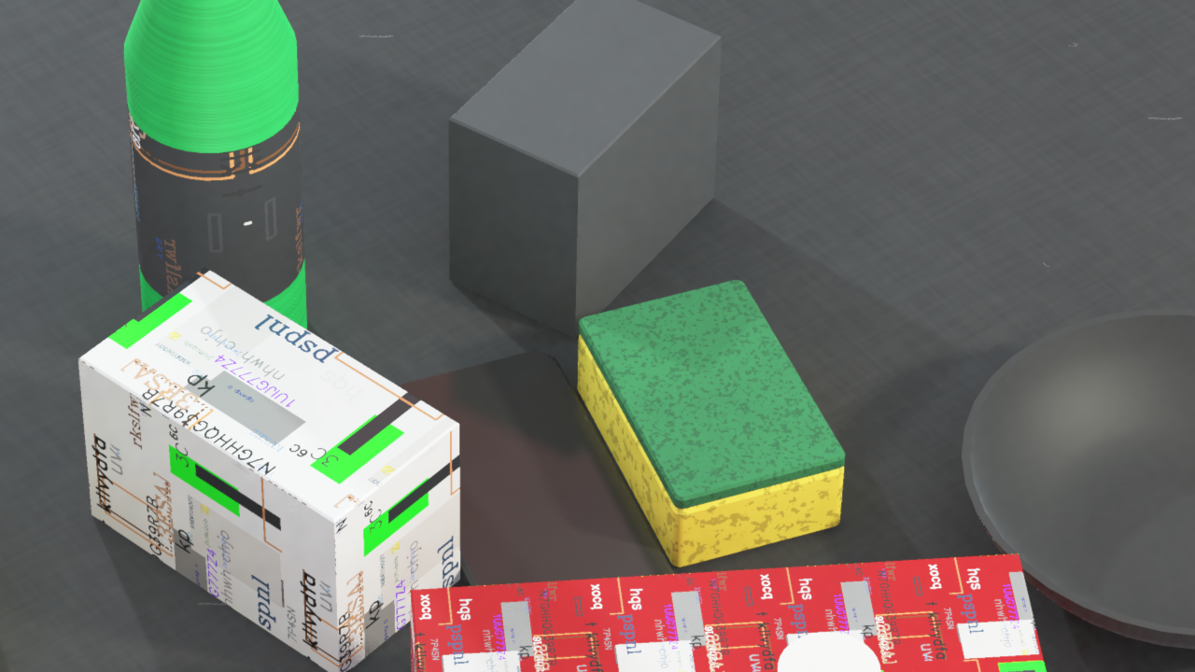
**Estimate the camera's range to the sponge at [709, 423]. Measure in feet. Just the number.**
5.1

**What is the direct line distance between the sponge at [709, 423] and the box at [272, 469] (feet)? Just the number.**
0.6

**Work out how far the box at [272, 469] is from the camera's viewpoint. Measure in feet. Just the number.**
4.8

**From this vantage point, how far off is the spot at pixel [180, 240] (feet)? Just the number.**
5.1

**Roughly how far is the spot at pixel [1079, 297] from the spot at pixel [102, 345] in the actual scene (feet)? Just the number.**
1.2

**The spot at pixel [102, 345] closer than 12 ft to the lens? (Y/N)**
Y

